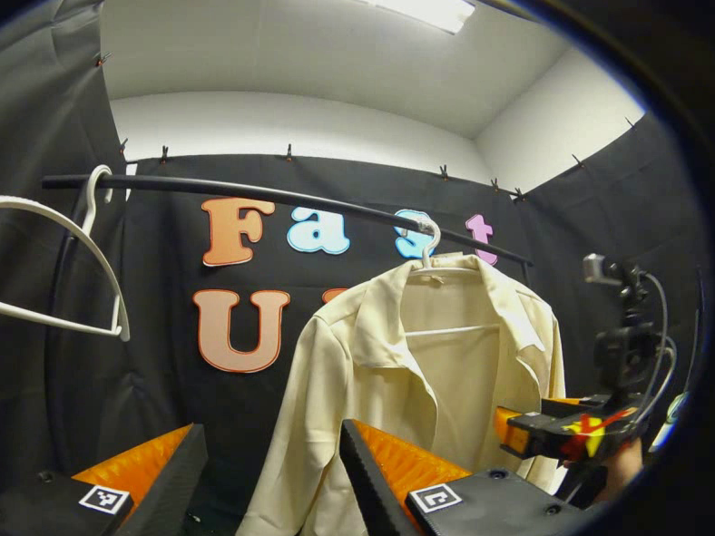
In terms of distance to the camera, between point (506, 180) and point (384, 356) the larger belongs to point (506, 180).
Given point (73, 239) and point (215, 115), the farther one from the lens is point (215, 115).
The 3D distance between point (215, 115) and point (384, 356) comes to 2.132 m.
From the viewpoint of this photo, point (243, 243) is 0.982 m away.
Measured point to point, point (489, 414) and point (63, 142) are 1.122 m apart.
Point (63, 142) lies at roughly 0.368 m from the camera.
